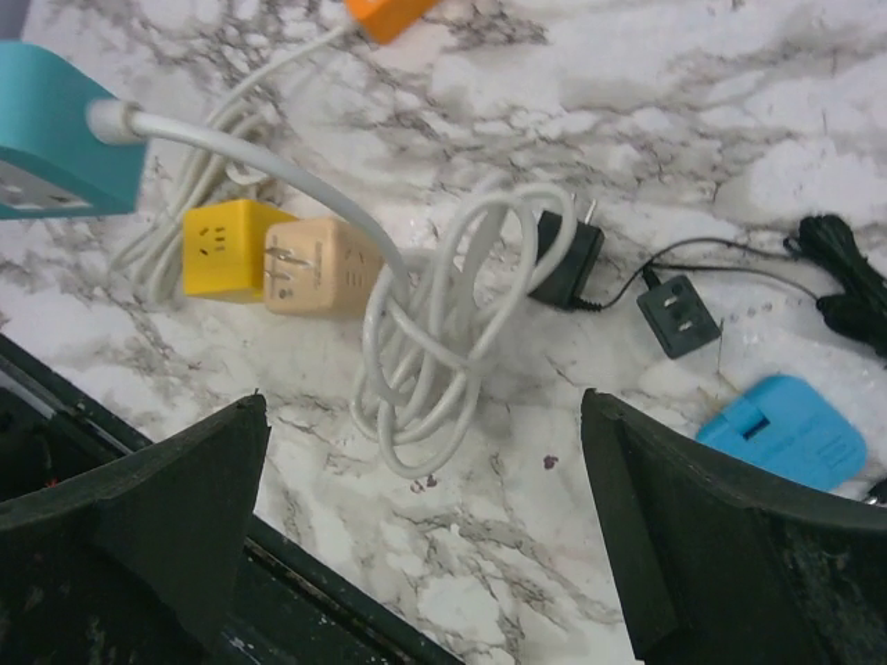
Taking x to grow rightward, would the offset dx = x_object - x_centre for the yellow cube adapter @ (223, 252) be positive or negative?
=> negative
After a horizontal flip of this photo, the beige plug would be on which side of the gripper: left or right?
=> right
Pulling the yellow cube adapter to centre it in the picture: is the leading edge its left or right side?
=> right
